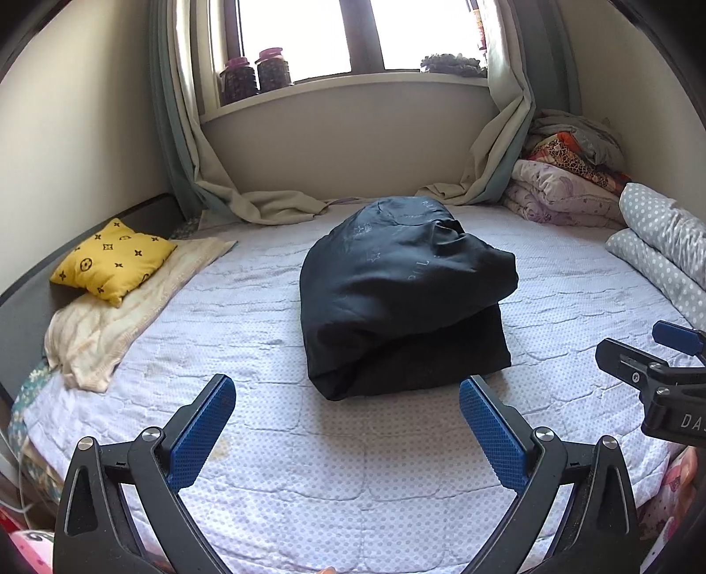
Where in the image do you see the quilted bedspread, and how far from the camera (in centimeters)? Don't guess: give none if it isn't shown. (353, 481), 21 centimeters
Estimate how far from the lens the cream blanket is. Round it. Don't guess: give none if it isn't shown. 47 centimeters
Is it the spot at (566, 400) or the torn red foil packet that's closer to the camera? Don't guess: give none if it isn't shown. none
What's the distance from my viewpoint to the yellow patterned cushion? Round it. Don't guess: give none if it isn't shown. 54 centimeters
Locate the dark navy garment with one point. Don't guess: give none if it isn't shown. (404, 296)
